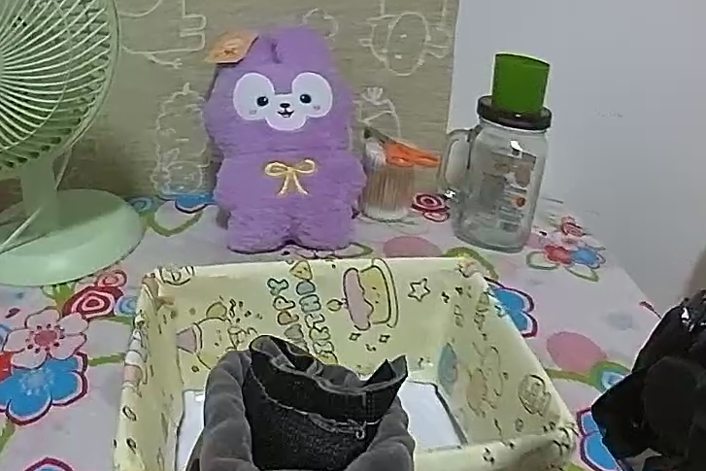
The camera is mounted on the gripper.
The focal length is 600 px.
**In OpenGL-style texture coordinates with v = 0 at the bottom of the image, which has the smaller v, the grey drawstring pouch or the purple plush toy?**
The grey drawstring pouch

**Suppose a sound pulse were emitted from the camera. Which would it hit sooner, the purple plush toy or the grey drawstring pouch?**
The grey drawstring pouch

**To drag a selection box from the center of the purple plush toy to the center of the grey drawstring pouch in top-origin pixel coordinates, would the y displacement be positive or negative?**
Positive

